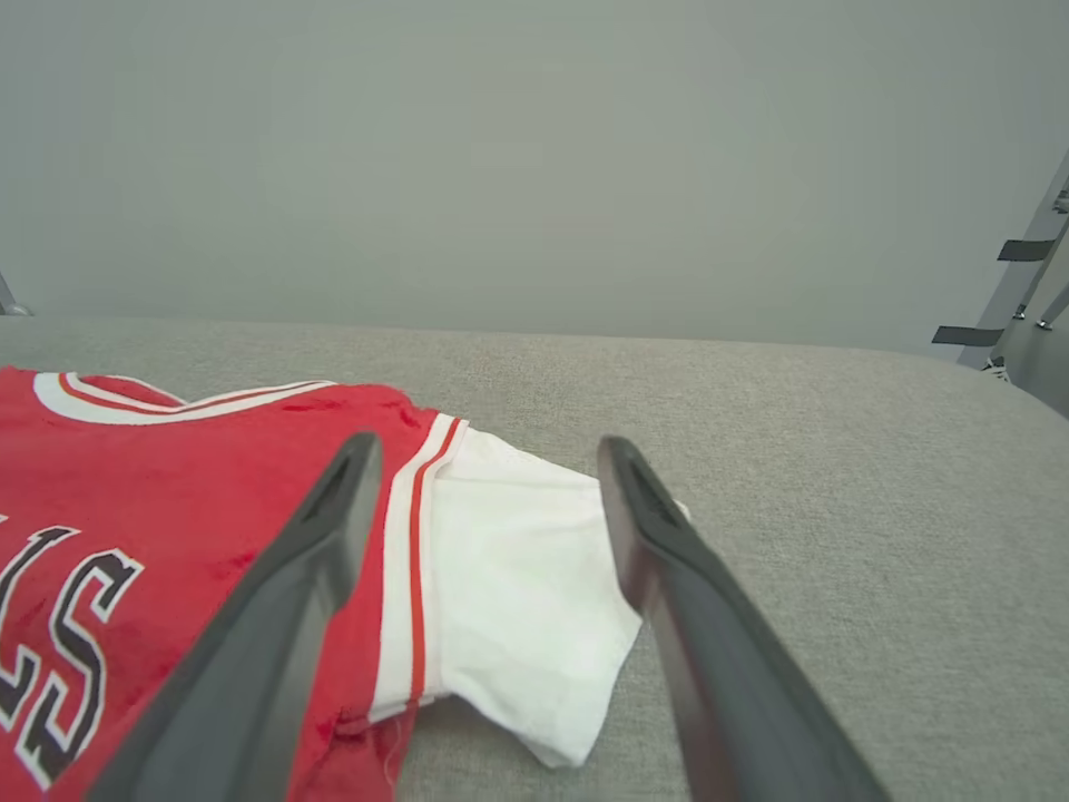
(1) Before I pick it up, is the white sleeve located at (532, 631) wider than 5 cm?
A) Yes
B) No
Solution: A) Yes
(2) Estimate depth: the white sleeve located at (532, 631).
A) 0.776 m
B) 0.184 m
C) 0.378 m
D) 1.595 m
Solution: B) 0.184 m
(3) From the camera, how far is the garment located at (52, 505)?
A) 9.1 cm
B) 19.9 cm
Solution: B) 19.9 cm
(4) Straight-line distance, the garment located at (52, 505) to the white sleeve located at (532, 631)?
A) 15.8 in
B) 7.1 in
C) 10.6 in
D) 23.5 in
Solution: B) 7.1 in
